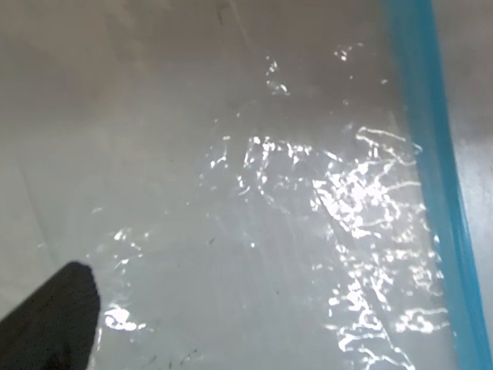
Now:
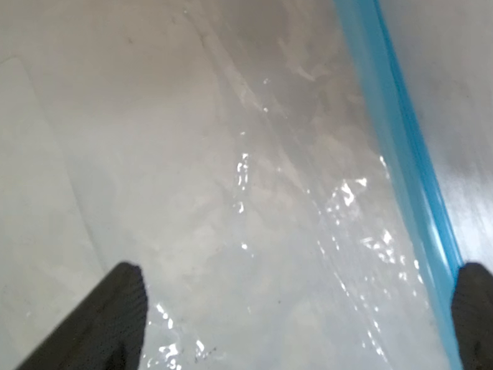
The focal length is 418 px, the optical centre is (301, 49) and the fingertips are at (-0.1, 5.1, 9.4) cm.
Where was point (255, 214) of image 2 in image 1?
[261, 201]
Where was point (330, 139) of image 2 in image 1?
[355, 121]
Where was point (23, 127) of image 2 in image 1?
out of view
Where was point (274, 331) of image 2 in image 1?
[269, 324]
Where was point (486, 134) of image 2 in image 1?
out of view
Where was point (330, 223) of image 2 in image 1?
[341, 206]
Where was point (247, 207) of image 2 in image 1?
[254, 194]
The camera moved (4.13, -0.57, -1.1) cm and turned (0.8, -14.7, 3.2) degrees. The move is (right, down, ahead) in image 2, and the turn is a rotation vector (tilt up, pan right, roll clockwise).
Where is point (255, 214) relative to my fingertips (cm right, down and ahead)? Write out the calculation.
Match in image 1: (261, 201)
Lens distortion: small
Corrected for the turn = (261, 201) rotated by (-0.8, 14.7, -3.2) degrees = (378, 208)
Disparity in x = 378 - 255 = 123 px
Pixels from centre = 378 - 301 = 77 px
Depth = (focal length × move right - pixels from centre × move ahead) / disparity = (418 × 4.13 - 77 × (-1.1)) / 123 = (1726.34 - (-84.7)) / 123 = 1811.04 / 123 = 14.7 cm
Right of the camera ≈ -1.6 cm
Down from the camera ≈ 5.4 cm
From the fingertips = (right, down, depth) - fingertips = (-1.6, 5.4, 14.7) - (-0.1, 5.1, 9.4) = (-1.5, 0.3, 5.3) cm
If I closed now, would that point be between the fingertips? no
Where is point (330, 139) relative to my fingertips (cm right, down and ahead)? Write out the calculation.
Match in image 1: (355, 121)
Lens distortion: small
Corrected for the turn = (355, 121) rotated by (-0.8, 14.7, -3.2) degrees = (475, 126)
Disparity in x = 475 - 330 = 145 px
Pixels from centre = 475 - 301 = 174 px
Depth = (focal length × move right - pixels from centre × move ahead) / disparity = (418 × 4.13 - 174 × (-1.1)) / 145 = (1726.34 - (-191.4)) / 145 = 1917.74 / 145 = 13.2 cm
Right of the camera = (x - centre x) × depth / focal length = (330 - 301) × 13.2 / 418 = 0.9 cm
Down from the camera = (y - centre y) × depth / focal length = (139 - 49) × 13.2 / 418 = 2.8 cm
From the fingertips = (right, down, depth) - fingertips = (0.9, 2.8, 13.2) - (-0.1, 5.1, 9.4) = (1.0, -2.3, 3.8) cm
If I closed now, would that point be between the fingertips? no
